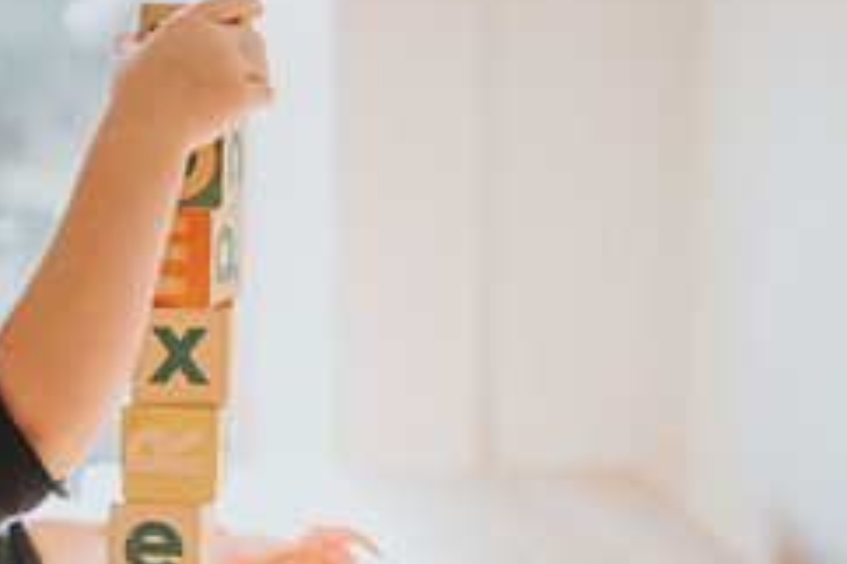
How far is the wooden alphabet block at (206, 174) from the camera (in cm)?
98.8
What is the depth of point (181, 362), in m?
1.010
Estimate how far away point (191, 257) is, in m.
1.006
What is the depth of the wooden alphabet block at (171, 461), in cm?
101.2
